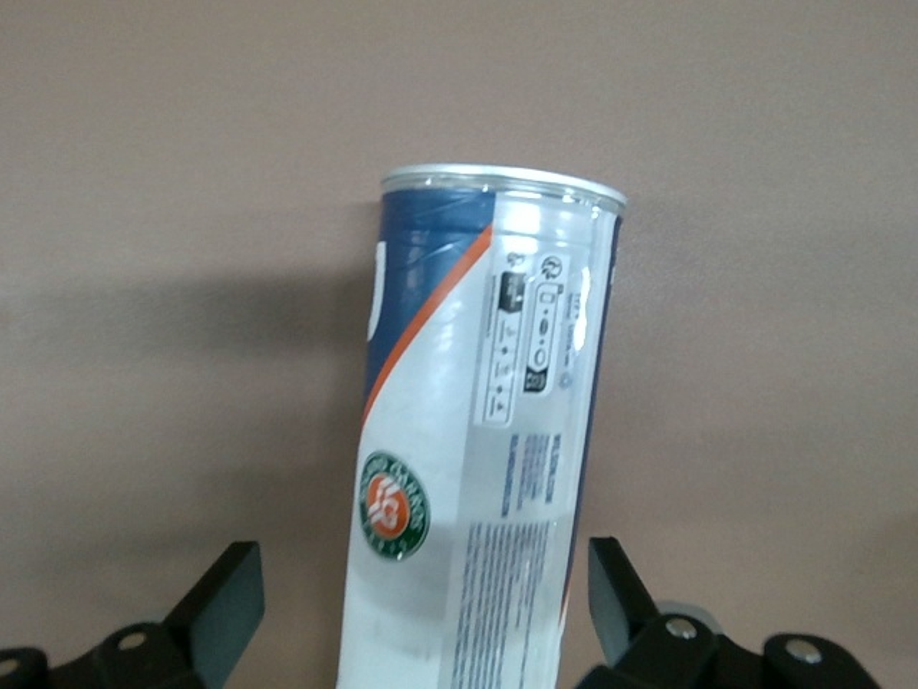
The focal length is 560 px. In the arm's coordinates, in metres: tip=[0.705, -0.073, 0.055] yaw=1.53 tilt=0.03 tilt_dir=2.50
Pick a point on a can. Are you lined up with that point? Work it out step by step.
Can: at (495, 257)
Going straight down, the gripper lands at: (425, 548)
Gap right in the image ≈ 0.020 m
Gap up in the image ≈ 0.084 m
Image right, in the arm's axes = (cos(yaw), sin(yaw)) = (cos(1.53), sin(1.53)) = (0.041, 0.999)
Image up, in the arm's axes = (-sin(yaw), cos(yaw)) = (-0.999, 0.041)
Move = gap right · image right + gap up · image up = 0.020 · (0.041, 0.999) + 0.084 · (-0.999, 0.041) = (-0.083, 0.023) m
New position = tip + move = (0.705, -0.073) + (-0.083, 0.023) = (0.622, -0.050) m
Distance to move = √((-0.083)² + 0.023²) = 0.086 m
Lined up (within 0.02 m)? 0.086 ≥ 0.02, so no
